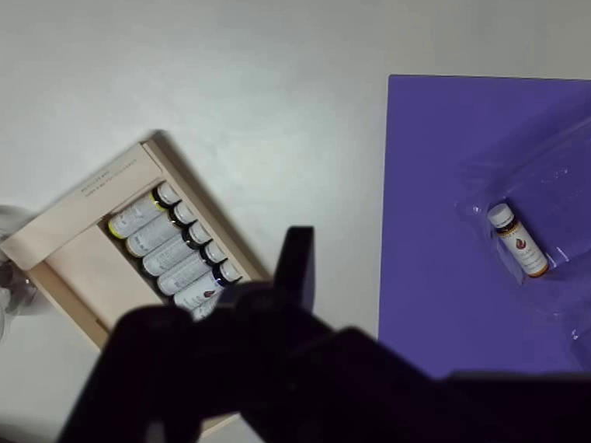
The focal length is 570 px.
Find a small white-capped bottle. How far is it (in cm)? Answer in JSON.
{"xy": [158, 231], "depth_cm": 54.5}
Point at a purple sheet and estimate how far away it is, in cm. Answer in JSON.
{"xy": [462, 322], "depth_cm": 59.4}
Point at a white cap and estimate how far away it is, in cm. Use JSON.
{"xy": [500, 214], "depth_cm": 52.3}
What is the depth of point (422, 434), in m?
0.07
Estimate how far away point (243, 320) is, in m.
0.11
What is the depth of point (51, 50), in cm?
51.4
